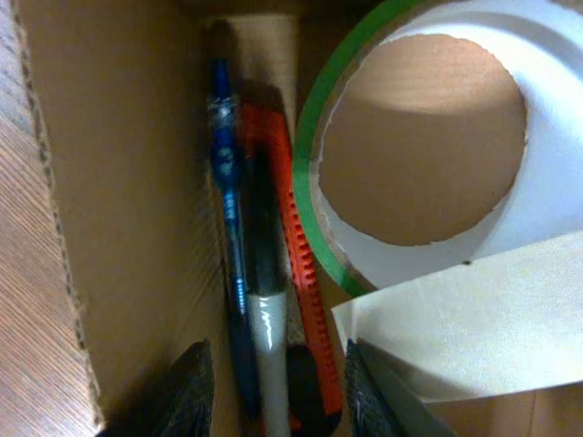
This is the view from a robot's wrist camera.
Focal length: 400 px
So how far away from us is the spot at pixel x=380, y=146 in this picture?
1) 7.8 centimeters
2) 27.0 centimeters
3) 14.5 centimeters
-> 3
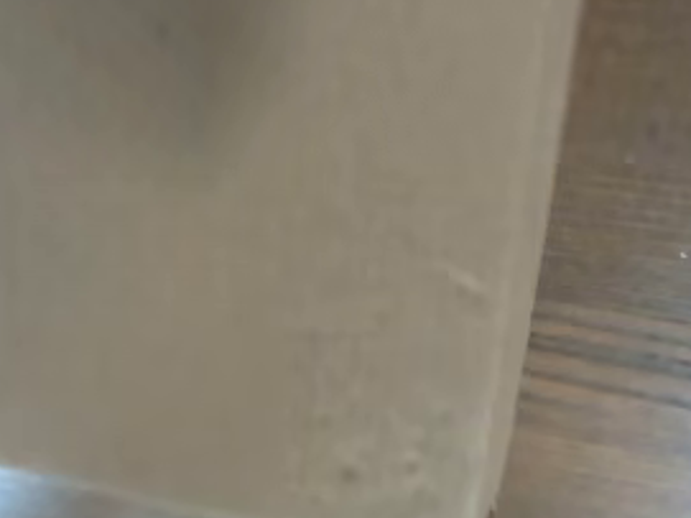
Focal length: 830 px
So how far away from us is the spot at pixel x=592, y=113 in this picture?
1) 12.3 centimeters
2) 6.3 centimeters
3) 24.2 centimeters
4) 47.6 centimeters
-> 3
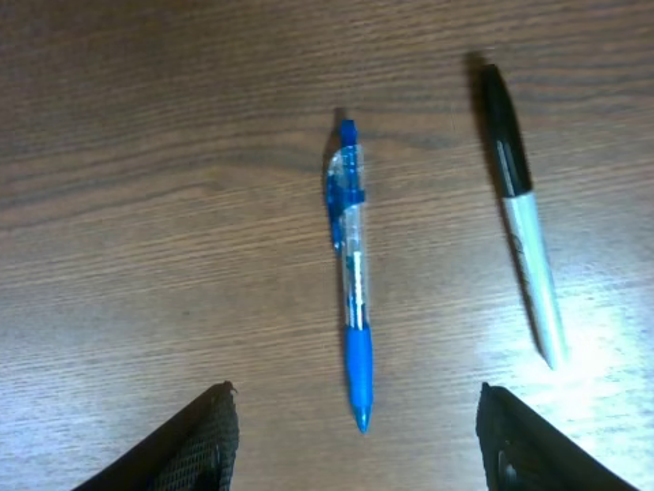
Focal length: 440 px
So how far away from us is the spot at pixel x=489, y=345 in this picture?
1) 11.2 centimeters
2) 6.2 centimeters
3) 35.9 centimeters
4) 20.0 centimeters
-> 4
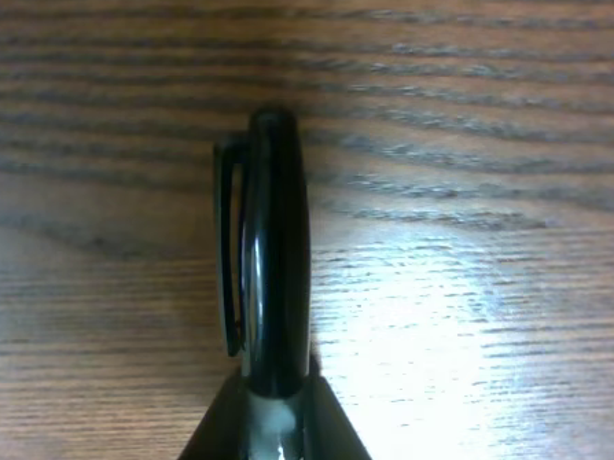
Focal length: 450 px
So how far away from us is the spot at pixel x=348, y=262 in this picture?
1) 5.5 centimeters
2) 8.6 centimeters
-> 2
